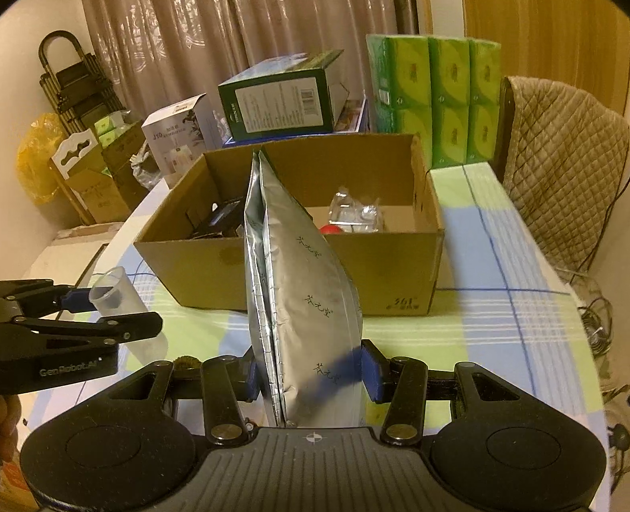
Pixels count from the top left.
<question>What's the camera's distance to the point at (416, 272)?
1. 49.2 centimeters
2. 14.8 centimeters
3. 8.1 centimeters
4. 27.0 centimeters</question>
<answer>4</answer>
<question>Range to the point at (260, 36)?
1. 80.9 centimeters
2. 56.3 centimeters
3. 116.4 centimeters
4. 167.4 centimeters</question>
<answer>3</answer>
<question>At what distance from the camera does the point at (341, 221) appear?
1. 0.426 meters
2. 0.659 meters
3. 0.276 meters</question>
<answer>1</answer>
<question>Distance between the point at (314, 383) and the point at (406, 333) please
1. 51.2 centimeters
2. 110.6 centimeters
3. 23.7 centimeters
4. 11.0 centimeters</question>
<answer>3</answer>
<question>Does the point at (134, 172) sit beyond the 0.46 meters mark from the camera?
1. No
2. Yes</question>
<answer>2</answer>
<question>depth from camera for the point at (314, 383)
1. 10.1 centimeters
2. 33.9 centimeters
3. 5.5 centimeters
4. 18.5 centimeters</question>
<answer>1</answer>
